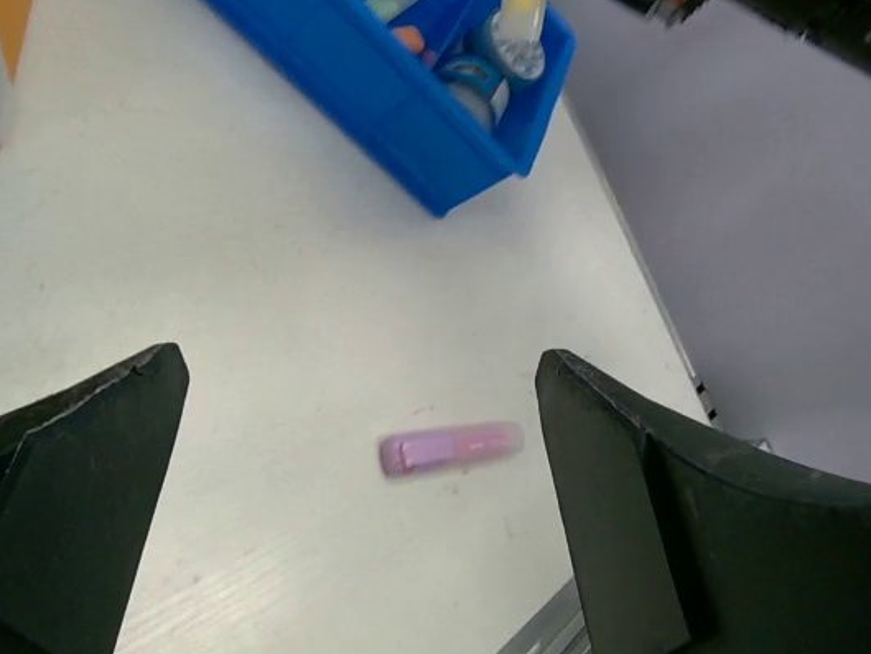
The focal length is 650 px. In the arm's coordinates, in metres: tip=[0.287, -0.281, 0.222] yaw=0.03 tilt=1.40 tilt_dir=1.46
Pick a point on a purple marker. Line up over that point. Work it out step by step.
Purple marker: at (414, 452)
Where the gripper would land: (97, 487)
Error right in the picture ≈ 0.176 m
Error up in the picture ≈ 0.039 m
Picture right, in the arm's axes = (cos(yaw), sin(yaw)) = (cos(0.03), sin(0.03)) = (1.000, 0.030)
Picture up, in the arm's axes = (-sin(yaw), cos(yaw)) = (-0.030, 1.000)
Move = error right * picture right + error up * picture up = 0.176 * (1.000, 0.030) + 0.039 * (-0.030, 1.000) = (0.175, 0.044) m
New position = tip + move = (0.287, -0.281) + (0.175, 0.044) = (0.462, -0.237) m
Distance to move = sqrt(0.175^2 + 0.044^2) = 0.180 m
Lined up to begin with (within 0.02 m)? 0.180 >= 0.02, so no
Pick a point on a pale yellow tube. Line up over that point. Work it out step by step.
Pale yellow tube: at (522, 7)
Where the gripper would land: (97, 487)
Error right in the picture ≈ 0.126 m
Error up in the picture ≈ 0.243 m
Picture right, in the arm's axes = (cos(yaw), sin(yaw)) = (cos(0.03), sin(0.03)) = (1.000, 0.030)
Picture up, in the arm's axes = (-sin(yaw), cos(yaw)) = (-0.030, 1.000)
Move = error right * picture right + error up * picture up = 0.126 * (1.000, 0.030) + 0.243 * (-0.030, 1.000) = (0.119, 0.247) m
New position = tip + move = (0.287, -0.281) + (0.119, 0.247) = (0.406, -0.034) m
Distance to move = sqrt(0.119^2 + 0.247^2) = 0.274 m
Lined up to begin with (within 0.02 m)? 0.274 >= 0.02, so no
